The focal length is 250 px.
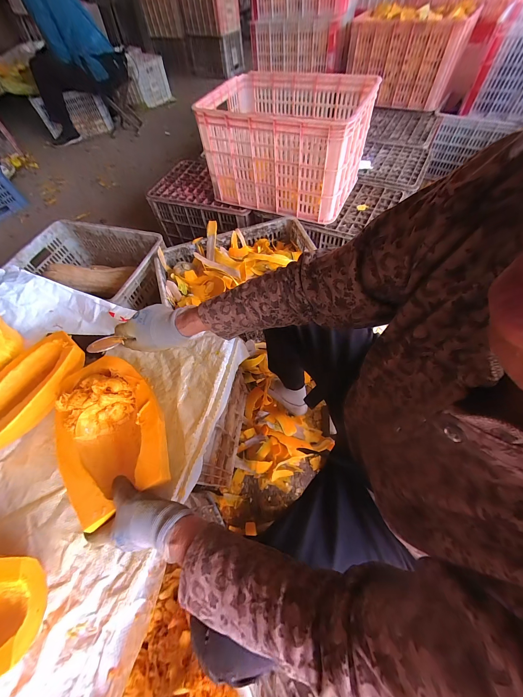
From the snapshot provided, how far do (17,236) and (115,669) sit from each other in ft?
7.001

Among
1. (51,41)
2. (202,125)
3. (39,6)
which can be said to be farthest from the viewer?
(51,41)

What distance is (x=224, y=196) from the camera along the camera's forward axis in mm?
1016

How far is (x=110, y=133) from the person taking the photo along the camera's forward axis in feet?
6.736

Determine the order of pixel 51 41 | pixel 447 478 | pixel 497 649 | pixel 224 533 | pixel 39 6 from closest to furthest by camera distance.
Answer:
pixel 497 649
pixel 447 478
pixel 224 533
pixel 39 6
pixel 51 41

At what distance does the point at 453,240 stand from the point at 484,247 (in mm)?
21

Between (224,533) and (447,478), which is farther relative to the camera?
(224,533)

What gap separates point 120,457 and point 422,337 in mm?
477

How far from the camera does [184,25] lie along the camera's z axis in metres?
1.684

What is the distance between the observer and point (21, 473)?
1.512 ft

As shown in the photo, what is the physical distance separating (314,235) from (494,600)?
0.953 meters

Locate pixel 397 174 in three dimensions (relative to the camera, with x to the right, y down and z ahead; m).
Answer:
(0.564, -0.724, 1.035)

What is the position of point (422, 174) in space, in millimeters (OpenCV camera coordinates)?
(675, -732, 1044)

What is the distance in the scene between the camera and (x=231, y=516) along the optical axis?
2.340 feet

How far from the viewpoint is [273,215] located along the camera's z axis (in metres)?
0.957

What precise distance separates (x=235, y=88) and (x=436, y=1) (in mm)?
1335

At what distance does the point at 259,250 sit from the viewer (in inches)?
35.61

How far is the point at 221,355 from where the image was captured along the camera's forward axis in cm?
56.0

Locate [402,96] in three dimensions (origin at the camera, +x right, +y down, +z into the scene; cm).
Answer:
(75.1, -133.5, 132.0)

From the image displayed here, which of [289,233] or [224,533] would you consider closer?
[224,533]

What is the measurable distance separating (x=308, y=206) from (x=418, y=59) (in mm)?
1156

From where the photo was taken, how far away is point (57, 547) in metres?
0.404

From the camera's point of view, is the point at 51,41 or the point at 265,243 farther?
the point at 51,41
